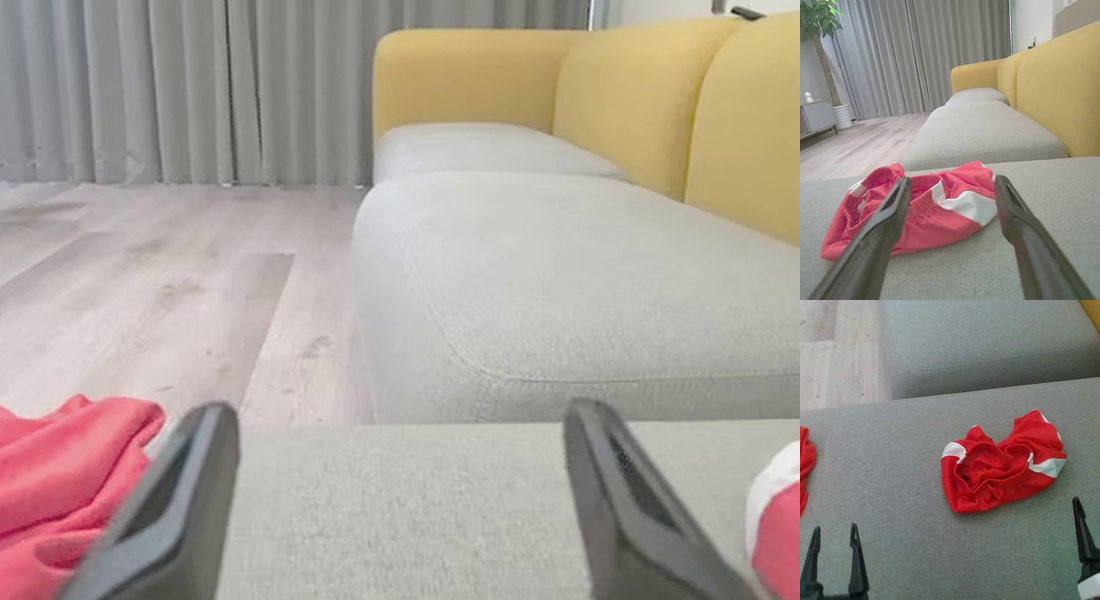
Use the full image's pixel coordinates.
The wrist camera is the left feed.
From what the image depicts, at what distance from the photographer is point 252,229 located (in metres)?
2.778

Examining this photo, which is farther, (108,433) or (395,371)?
(395,371)

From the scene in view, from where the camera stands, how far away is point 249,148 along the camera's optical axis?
370.9 cm

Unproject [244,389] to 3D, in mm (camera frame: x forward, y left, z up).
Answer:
(1481, 283, -164)

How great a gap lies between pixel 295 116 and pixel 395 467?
134.74 inches

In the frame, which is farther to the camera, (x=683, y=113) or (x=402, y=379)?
(x=683, y=113)

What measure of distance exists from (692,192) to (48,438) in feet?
5.063

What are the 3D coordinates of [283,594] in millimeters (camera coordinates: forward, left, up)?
(309, 45, -114)

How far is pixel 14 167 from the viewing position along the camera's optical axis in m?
3.667

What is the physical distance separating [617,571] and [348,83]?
3722 millimetres

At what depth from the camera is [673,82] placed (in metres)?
1.778

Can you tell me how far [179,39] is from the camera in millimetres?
3584

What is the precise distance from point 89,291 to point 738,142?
1500mm

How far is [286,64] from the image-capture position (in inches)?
143.03

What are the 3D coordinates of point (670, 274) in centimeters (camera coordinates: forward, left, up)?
(85.7, -28.0, 2.6)

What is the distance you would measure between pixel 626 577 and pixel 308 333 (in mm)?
1720

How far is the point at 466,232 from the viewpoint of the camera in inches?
42.81

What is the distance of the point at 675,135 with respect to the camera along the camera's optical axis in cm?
175.6

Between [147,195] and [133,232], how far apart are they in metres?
0.696

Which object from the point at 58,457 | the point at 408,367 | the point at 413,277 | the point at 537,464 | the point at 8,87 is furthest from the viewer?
the point at 8,87

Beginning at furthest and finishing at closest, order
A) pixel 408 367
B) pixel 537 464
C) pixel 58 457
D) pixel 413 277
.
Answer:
pixel 413 277
pixel 408 367
pixel 537 464
pixel 58 457

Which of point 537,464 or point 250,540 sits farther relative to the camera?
point 537,464

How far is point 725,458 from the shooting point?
0.430 meters
